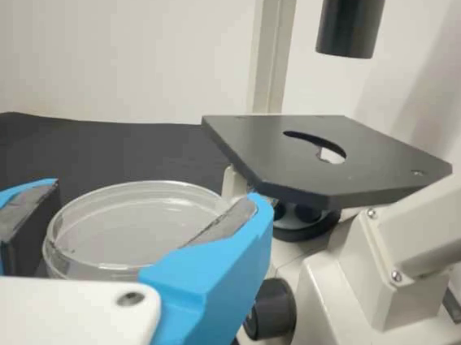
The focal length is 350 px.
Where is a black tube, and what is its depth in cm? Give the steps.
Pixel: (353, 13)
Edge pixels: (322, 9), (381, 18)
Apparent size = √((381 - 322)² + (18 - 9)²) = 60 px
Actual size ≈ 4.8 cm
Depth = focal length × actual size / apparent size = 350 × 4.8 / 60 = 28.0 cm
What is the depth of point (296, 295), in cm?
28.7
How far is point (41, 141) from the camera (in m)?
0.881
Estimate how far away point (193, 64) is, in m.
1.112
